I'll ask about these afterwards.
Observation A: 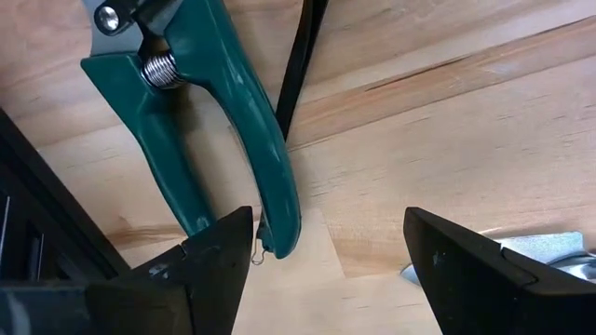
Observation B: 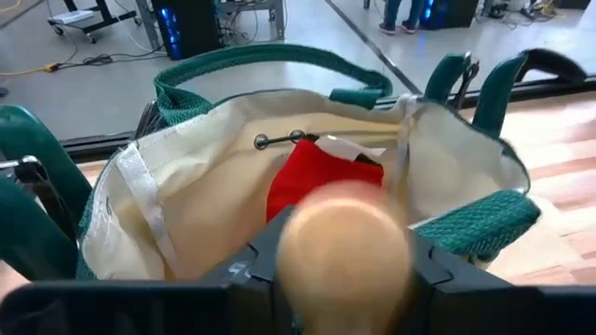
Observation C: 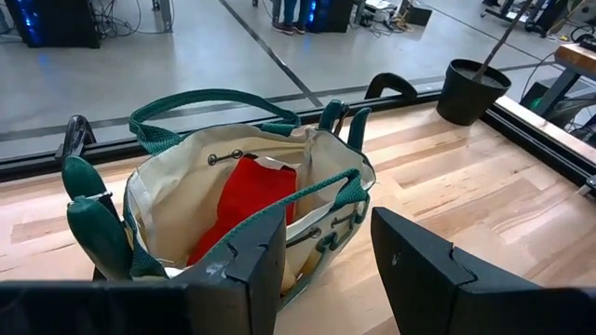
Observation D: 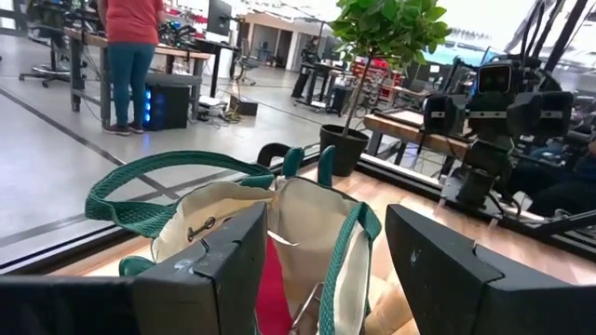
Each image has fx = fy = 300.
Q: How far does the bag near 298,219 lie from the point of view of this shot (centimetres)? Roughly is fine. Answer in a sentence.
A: Its depth is about 28 centimetres.
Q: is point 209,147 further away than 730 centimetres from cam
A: No
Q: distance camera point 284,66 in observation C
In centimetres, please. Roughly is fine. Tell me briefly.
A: 269 centimetres, roughly.
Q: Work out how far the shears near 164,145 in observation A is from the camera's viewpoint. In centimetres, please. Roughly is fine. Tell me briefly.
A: Estimated at 10 centimetres.
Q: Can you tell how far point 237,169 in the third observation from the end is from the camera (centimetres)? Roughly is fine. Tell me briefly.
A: Around 19 centimetres.
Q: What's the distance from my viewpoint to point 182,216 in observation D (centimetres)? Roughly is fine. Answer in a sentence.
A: Its depth is about 19 centimetres.
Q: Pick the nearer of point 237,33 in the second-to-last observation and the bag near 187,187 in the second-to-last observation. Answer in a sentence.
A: The bag near 187,187 in the second-to-last observation is nearer the lens.
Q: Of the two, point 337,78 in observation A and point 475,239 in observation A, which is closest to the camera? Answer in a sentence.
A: It looks like point 475,239 in observation A is nearer.
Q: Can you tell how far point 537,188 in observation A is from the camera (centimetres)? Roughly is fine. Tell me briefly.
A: About 11 centimetres from the camera.
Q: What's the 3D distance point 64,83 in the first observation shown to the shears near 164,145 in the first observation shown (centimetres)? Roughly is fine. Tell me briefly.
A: approx 4 centimetres
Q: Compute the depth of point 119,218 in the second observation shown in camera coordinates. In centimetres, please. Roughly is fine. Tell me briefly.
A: 13 centimetres.
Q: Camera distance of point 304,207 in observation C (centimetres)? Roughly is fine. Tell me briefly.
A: Around 30 centimetres.
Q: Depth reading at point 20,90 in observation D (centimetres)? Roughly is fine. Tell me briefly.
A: Roughly 351 centimetres from the viewpoint.
